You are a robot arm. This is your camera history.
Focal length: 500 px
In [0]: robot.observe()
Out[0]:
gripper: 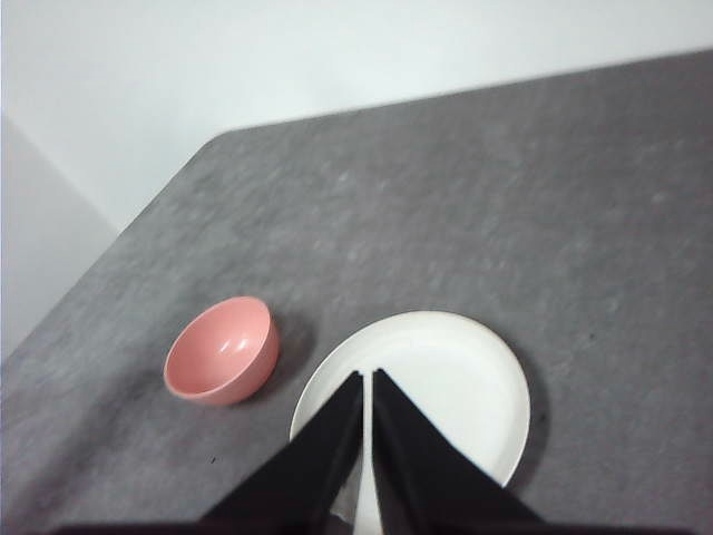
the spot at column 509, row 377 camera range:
40.0 cm
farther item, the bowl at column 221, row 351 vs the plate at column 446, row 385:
the bowl
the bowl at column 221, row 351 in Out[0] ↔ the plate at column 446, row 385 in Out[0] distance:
26.2 cm
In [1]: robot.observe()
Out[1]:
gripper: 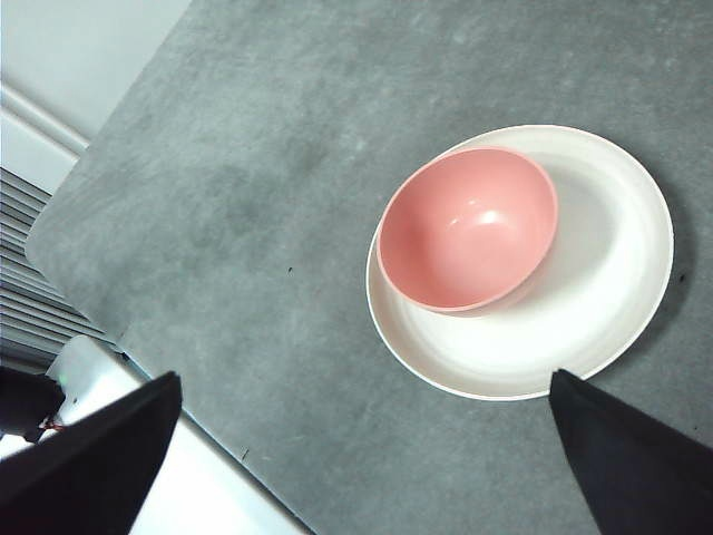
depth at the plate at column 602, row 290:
31.9 cm
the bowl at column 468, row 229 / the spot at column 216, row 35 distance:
51.8 cm
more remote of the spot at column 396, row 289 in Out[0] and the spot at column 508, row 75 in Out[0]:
the spot at column 508, row 75 in Out[0]
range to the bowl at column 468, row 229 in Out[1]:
38.4 cm
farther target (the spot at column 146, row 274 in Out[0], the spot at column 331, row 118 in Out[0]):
the spot at column 331, row 118 in Out[0]
